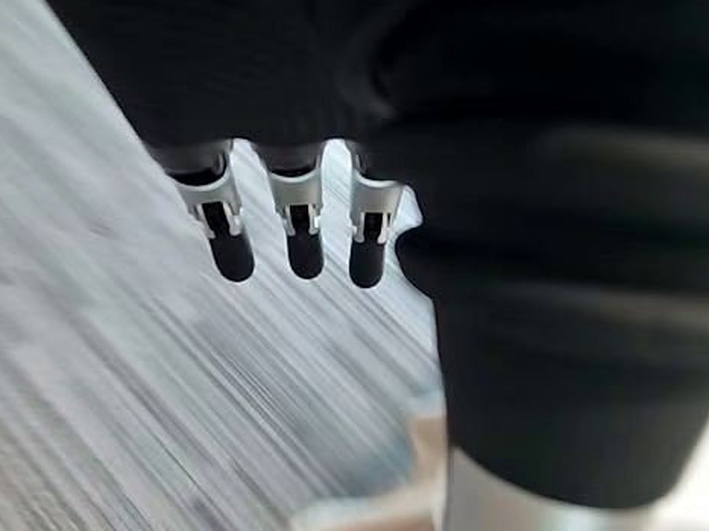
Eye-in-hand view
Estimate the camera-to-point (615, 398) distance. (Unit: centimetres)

6.8 centimetres

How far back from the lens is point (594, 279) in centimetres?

6.4 centimetres

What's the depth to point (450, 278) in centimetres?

7.2 centimetres

